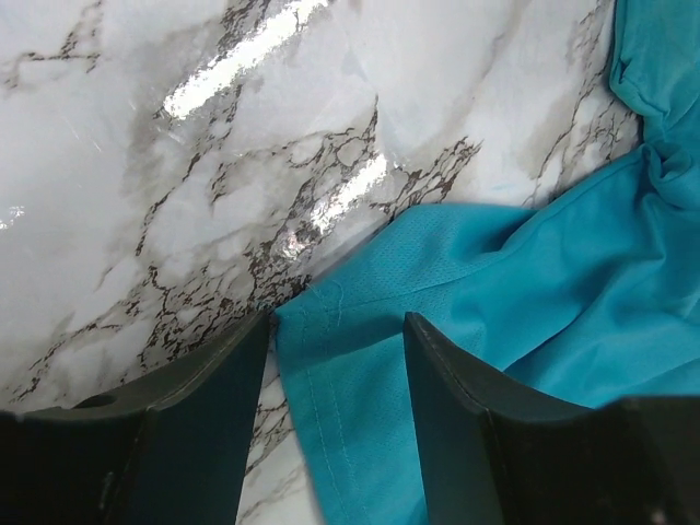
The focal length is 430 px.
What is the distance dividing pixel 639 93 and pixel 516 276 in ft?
0.425

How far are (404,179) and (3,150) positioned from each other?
128 mm

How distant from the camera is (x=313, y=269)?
161mm

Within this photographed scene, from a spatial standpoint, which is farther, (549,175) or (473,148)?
(549,175)

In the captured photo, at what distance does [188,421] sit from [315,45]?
0.407 ft

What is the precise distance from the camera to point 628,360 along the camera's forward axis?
251 mm

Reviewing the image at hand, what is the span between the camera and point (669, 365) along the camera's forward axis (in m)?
0.270

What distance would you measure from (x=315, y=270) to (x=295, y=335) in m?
0.025

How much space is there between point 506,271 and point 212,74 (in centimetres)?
14.7

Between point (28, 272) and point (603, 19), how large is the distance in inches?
10.84

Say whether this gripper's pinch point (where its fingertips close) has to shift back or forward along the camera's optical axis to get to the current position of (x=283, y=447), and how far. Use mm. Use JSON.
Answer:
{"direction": "forward", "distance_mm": 19}

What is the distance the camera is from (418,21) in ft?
0.537

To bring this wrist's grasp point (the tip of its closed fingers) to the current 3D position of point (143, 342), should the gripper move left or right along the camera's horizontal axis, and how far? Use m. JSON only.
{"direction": "left", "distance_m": 0.060}

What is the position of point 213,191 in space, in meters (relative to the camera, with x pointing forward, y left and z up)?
(0.137, 0.044, 0.024)

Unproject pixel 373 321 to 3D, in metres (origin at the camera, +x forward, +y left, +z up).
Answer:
(0.166, -0.008, -0.021)

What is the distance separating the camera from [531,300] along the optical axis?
0.214 metres

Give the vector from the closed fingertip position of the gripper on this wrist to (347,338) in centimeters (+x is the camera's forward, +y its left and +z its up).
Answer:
(1.6, -0.4, -0.8)

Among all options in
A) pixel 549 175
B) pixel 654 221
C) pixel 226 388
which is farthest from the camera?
pixel 654 221

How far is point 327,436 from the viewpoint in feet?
0.570

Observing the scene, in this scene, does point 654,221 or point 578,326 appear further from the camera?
point 654,221

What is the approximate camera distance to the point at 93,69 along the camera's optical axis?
114 millimetres

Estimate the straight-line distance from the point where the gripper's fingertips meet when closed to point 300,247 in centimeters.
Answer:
3.0

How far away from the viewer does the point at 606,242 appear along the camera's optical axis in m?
0.240

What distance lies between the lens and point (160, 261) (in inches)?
5.21

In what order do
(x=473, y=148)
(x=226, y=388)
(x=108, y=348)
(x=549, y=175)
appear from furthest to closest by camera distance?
(x=549, y=175) → (x=473, y=148) → (x=108, y=348) → (x=226, y=388)

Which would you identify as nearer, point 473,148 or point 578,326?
point 473,148

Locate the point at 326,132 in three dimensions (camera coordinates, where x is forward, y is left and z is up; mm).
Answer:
(153, 9, 48)
